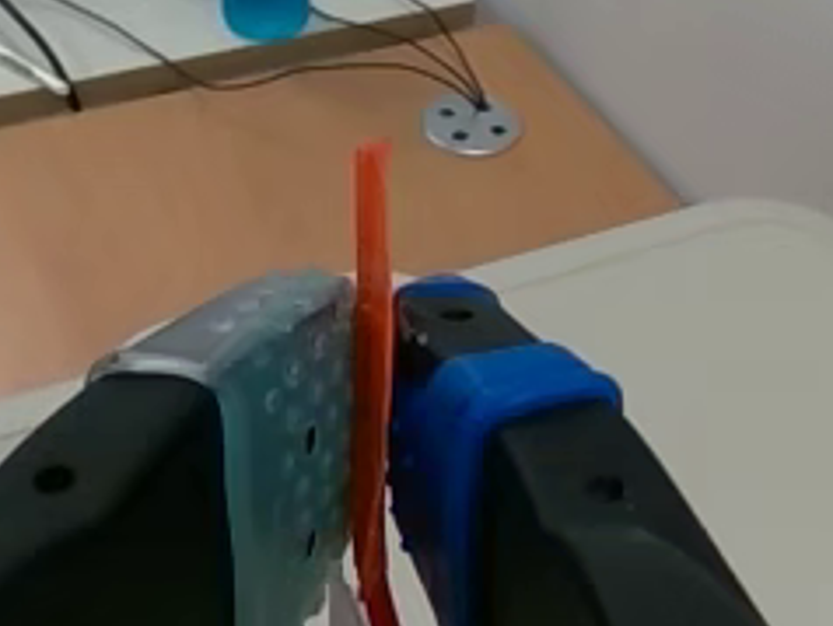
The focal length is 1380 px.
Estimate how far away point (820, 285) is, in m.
0.609
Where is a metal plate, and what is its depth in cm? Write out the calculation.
Position in the image: (477, 131)
Opposite edges: (424, 119), (520, 135)
Span in the image = √((520 − 424)² + (135 − 119)²) = 97 px
Physical span ≈ 7.3 cm
Distance = focal length × physical span ÷ span in the image = 1380 × 7.3 ÷ 97 = 103.9 cm
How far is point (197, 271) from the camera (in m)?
0.881
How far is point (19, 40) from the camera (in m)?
1.023
